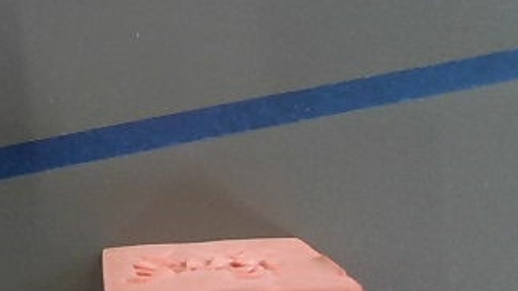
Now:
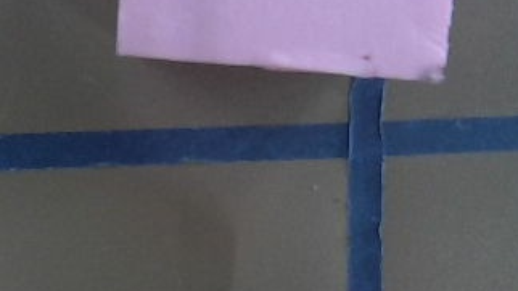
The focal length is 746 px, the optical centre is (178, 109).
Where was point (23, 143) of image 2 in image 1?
out of view
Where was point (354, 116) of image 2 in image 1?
out of view
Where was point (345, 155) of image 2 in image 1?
out of view
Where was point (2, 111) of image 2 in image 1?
out of view
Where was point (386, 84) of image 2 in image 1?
out of view
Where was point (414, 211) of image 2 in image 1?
out of view
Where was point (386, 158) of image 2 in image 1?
out of view
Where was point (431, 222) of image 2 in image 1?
out of view
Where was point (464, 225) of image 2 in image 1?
out of view
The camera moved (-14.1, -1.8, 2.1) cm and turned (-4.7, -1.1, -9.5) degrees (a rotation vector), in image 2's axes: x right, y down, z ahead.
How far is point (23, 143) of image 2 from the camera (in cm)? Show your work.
Match in image 1: out of view, so can't triangulate
Depth by eye ~ 19.7 cm
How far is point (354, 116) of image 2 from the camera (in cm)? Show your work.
Match in image 1: out of view, so can't triangulate
Depth by eye ~ 20.4 cm
